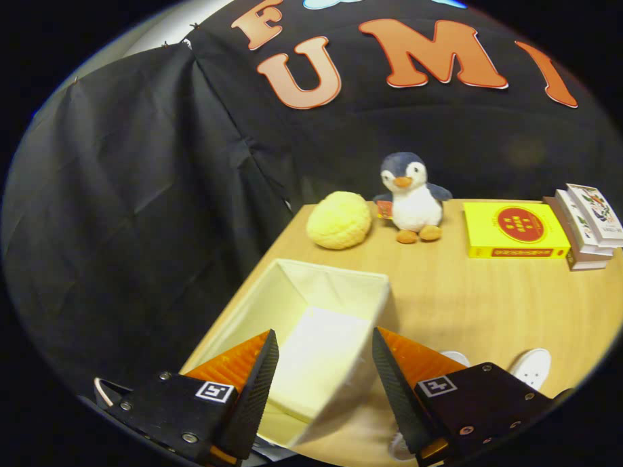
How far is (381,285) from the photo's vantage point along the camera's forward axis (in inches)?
10.04

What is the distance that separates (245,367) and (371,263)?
419mm

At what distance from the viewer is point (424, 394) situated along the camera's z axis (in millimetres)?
54

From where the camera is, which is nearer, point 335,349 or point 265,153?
point 335,349

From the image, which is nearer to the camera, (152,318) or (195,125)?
(152,318)

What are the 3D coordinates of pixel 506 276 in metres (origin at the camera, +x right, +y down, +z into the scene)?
(0.369, 0.090, 0.294)

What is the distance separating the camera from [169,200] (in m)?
0.703

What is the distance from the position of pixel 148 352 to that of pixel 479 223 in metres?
1.122

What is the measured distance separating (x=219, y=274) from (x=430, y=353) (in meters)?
0.893

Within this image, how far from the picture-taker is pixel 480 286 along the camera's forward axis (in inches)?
12.27

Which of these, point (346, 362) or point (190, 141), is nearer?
point (346, 362)

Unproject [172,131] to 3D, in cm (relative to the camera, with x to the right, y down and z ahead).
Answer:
(-57.1, -48.2, 68.7)

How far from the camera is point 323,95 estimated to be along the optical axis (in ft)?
2.018

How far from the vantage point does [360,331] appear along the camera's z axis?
340 mm

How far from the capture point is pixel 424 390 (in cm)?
5.6

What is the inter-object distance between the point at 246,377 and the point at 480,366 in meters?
0.109

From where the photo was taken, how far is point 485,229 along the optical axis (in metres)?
0.368

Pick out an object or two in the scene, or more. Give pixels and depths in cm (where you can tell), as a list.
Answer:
- storage box [314, 328]: 38.0 cm
- penguin [412, 198]: 44.5 cm
- yellow carton [512, 230]
- yellow ball [338, 219]: 49.9 cm
- counter [476, 301]: 29.2 cm
